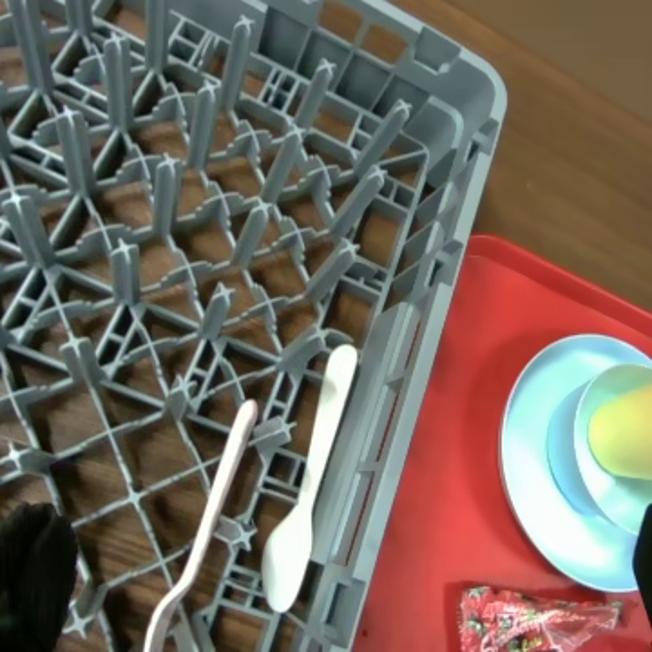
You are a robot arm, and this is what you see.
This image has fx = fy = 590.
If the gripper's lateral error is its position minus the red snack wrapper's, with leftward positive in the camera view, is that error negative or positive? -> positive
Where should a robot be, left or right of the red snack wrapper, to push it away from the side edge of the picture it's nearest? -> right
